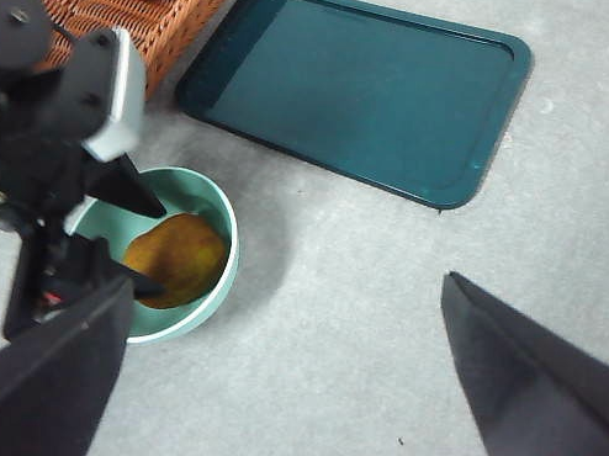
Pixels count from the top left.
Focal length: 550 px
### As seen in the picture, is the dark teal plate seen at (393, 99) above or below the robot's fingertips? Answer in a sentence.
In the picture, the dark teal plate seen at (393, 99) is above the robot's fingertips.

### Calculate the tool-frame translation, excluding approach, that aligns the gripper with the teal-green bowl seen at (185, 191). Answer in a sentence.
The in-plane displacement from the gripper axis to the teal-green bowl seen at (185, 191) amounts to 2.9 inches left and 3.7 inches down.

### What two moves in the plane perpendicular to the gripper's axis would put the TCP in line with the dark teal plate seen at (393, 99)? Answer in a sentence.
The in-plane displacement from the gripper axis to the dark teal plate seen at (393, 99) amounts to 3.3 inches right and 1.7 inches down.

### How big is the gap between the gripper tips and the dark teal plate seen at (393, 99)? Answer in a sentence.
Measured at the fingertips, my distance to the dark teal plate seen at (393, 99) is 13.4 inches.

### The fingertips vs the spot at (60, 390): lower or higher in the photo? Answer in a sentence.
In the photo, the fingertips appear higher than the spot at (60, 390).

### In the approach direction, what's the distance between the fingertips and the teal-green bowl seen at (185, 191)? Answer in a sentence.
The gripper's remaining advance to be level with the teal-green bowl seen at (185, 191) is 10.1 inches.

